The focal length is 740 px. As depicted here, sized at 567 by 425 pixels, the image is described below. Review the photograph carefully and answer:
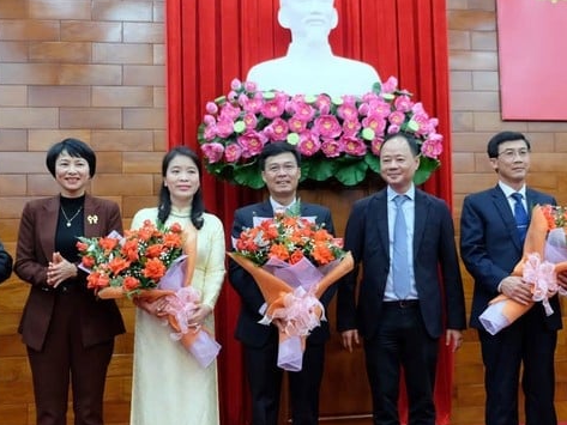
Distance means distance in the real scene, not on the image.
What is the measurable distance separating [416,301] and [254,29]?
2.05 metres

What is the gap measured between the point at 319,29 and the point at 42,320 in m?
2.05

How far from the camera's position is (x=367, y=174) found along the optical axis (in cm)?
346

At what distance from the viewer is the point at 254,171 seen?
3.54m

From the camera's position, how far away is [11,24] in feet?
13.5

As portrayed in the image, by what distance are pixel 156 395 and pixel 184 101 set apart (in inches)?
76.2

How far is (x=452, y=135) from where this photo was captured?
4.33 meters

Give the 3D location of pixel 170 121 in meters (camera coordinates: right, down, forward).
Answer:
(-0.61, -0.50, 4.11)

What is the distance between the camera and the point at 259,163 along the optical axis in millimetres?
3309

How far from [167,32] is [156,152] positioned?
665mm

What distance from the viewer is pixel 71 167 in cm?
283

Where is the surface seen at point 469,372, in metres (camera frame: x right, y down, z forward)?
(1.07, 0.93, 4.24)

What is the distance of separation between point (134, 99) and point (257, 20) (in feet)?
2.68

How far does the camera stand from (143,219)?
9.15 ft

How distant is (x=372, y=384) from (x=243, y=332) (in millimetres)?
555

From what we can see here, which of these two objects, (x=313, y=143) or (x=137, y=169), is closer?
(x=313, y=143)

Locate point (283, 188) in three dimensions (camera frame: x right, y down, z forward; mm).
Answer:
(1, -93, 2876)

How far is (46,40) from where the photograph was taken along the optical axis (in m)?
4.14

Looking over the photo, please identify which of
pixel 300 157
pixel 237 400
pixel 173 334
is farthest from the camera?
pixel 237 400

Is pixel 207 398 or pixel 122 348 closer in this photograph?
pixel 207 398

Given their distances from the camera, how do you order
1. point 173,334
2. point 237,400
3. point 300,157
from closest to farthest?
point 173,334
point 300,157
point 237,400

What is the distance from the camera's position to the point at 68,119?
4139 mm

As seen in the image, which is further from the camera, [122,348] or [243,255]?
[122,348]
